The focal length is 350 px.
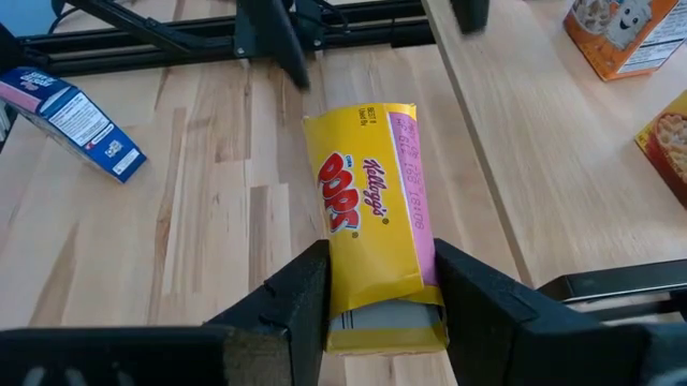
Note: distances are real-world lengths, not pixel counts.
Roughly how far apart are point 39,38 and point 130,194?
31.6 centimetres

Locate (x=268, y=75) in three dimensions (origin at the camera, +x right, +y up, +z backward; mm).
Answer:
(-117, 168, -493)

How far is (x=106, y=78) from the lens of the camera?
49.8 centimetres

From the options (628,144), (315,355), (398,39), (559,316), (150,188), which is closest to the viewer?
(559,316)

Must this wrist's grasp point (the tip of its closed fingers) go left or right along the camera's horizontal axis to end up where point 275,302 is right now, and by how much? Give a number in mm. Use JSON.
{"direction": "left", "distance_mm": 25}

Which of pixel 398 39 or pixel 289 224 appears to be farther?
pixel 398 39

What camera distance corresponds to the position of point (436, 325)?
88 mm

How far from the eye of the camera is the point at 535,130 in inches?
9.91

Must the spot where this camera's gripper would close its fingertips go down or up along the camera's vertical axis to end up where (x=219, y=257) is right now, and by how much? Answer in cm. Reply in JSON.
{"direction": "down", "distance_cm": 4.9}

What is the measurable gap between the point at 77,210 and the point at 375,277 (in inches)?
17.59

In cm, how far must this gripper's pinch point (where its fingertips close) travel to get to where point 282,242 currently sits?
27.9

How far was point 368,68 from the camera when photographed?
496 millimetres

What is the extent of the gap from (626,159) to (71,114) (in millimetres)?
460

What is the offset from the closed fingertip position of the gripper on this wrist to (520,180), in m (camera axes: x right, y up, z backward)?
(0.102, 0.027, -0.123)

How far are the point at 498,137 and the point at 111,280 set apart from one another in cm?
39.1

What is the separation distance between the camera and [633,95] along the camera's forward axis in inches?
10.38

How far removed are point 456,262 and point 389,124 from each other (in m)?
0.05

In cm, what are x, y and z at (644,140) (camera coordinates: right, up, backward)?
(20.1, 3.6, -23.7)

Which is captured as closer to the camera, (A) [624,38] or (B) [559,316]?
(B) [559,316]

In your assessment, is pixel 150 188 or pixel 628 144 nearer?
pixel 628 144

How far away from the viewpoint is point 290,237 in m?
0.38

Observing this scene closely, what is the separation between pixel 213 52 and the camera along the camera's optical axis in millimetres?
500

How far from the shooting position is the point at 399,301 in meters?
0.09

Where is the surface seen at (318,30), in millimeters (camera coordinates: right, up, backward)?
(-48, 234, -497)

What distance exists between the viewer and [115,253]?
37.1 cm

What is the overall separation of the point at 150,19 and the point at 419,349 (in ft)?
1.77

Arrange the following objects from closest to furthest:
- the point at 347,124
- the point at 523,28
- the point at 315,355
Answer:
the point at 315,355, the point at 347,124, the point at 523,28
